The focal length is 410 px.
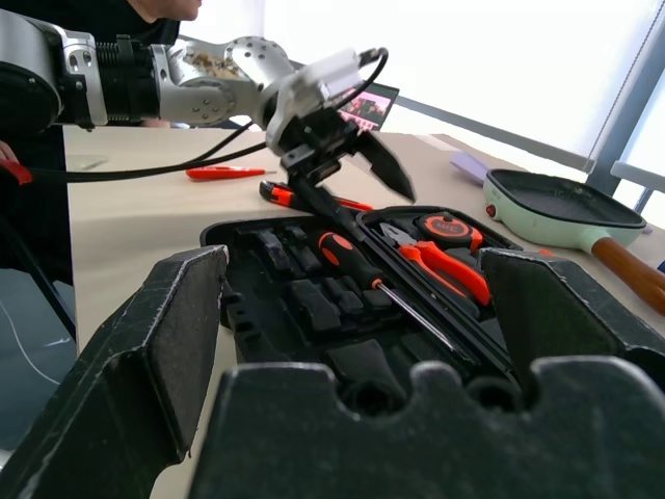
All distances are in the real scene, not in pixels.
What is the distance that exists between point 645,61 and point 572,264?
3.125 ft

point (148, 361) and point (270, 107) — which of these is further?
point (270, 107)

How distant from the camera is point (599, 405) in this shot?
0.145 feet

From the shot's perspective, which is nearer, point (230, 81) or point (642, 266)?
point (230, 81)

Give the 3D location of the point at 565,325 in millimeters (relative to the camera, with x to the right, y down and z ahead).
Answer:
(39, 14, 69)

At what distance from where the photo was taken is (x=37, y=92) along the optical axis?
0.835ft

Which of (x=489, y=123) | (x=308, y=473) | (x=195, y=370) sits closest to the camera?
(x=308, y=473)

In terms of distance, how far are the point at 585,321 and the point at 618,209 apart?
57.9 cm

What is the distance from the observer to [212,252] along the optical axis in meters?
0.093

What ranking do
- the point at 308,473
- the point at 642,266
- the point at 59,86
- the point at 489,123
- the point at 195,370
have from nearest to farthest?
the point at 308,473, the point at 195,370, the point at 59,86, the point at 642,266, the point at 489,123

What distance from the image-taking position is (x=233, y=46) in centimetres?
31.9

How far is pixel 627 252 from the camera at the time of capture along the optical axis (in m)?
0.427

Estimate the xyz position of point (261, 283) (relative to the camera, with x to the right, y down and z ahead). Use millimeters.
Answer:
(-52, 29, 309)

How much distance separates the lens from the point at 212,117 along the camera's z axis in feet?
1.078

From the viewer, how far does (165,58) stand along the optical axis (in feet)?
0.995

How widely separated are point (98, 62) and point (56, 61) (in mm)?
26

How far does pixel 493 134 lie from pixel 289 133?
810 mm

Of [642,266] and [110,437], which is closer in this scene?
[110,437]

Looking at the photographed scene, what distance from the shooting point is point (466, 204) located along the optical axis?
1.869 feet

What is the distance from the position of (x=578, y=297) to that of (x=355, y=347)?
19.1 cm

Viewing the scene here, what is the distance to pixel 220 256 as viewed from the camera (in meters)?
0.099

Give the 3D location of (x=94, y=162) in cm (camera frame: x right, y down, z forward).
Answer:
(-28.0, -9.7, 48.1)

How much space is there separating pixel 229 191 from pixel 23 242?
2.025 feet
